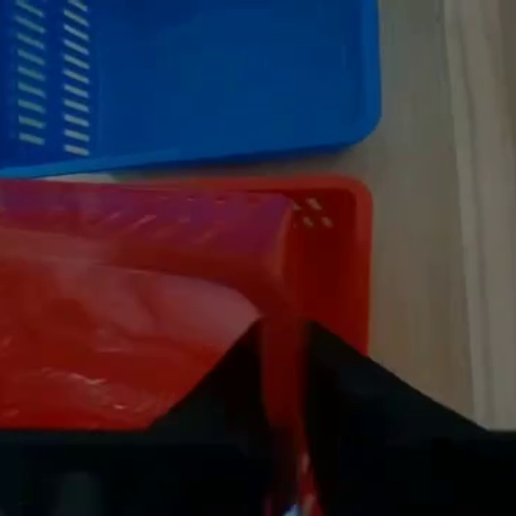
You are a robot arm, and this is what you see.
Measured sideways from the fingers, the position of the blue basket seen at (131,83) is 107 millimeters left.
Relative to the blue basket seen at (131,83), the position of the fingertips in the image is lower.
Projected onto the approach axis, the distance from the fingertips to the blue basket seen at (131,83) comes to 299 millimeters.
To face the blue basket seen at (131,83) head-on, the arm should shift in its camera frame up.
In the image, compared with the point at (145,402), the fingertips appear higher.
